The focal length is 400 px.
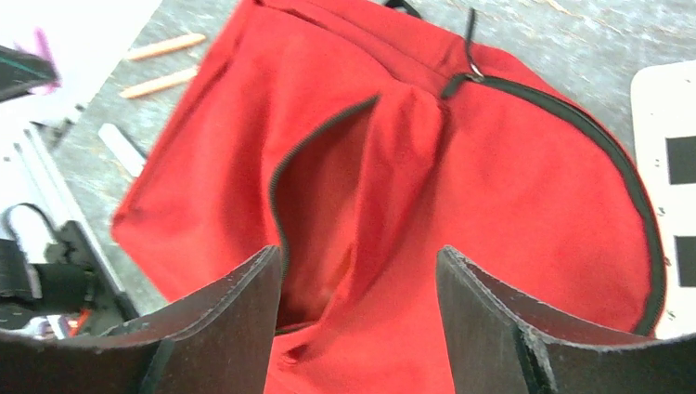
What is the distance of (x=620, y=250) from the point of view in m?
0.222

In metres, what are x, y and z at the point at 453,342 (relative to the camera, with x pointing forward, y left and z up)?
(0.119, -0.032, -0.044)

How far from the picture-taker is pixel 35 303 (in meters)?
0.445

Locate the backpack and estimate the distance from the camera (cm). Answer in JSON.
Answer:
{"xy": [528, 197], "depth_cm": 25.7}

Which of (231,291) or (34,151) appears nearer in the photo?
(231,291)

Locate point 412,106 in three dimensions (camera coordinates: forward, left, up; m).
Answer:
(0.263, -0.043, 0.059)

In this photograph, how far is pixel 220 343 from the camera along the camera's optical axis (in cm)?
8.5

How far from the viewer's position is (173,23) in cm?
55.6

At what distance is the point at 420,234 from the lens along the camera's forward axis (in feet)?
0.935

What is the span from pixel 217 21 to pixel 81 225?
33.3cm

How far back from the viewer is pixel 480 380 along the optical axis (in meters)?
0.092

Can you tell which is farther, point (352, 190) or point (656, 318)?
point (352, 190)

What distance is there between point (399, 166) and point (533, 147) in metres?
0.088

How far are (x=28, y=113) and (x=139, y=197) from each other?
443 millimetres

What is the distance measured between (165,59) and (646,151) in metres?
0.555

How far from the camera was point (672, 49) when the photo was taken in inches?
11.85

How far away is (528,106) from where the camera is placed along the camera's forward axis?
0.262 metres

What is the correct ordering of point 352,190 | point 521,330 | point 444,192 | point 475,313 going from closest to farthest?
point 521,330, point 475,313, point 444,192, point 352,190
